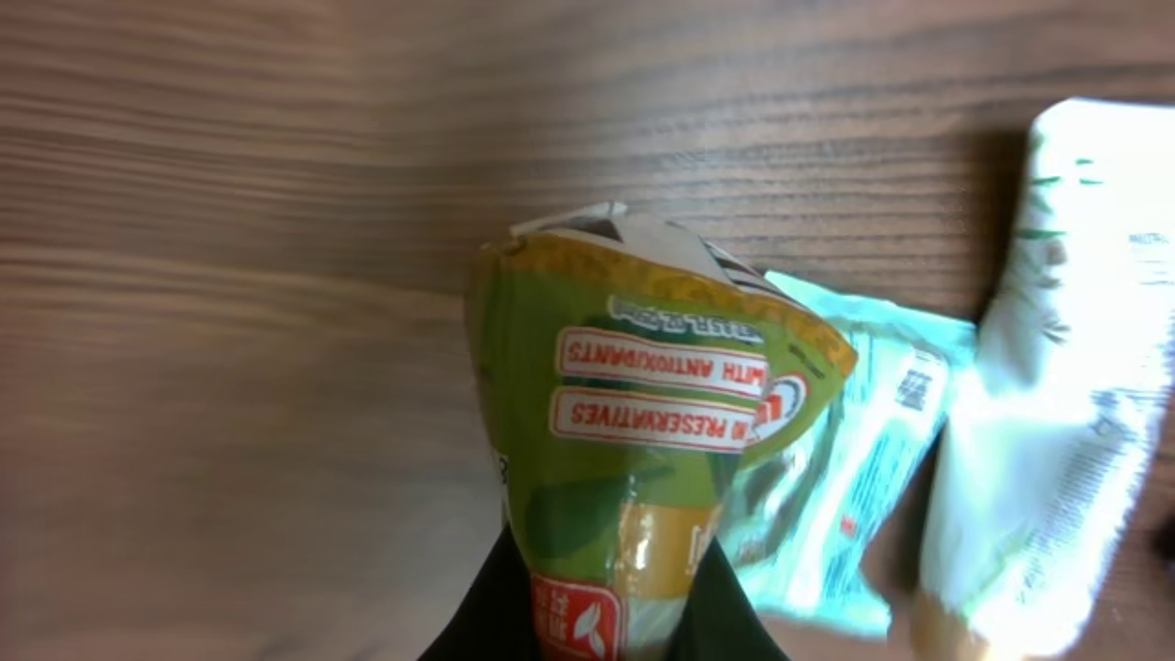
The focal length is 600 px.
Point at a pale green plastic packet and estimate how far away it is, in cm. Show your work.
Pixel: (814, 498)
Edge pixels: (792, 617), (874, 299)
Size in pixels = sqrt((874 - 792)**2 + (617 - 299)**2) = 328 px
Actual size ~ 12.0 cm
Distance = focal length * actual size / size in pixels = 600 * 12.0 / 328 = 22.0 cm
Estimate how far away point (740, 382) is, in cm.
6.3
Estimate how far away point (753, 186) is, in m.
0.218
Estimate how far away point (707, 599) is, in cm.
6.2
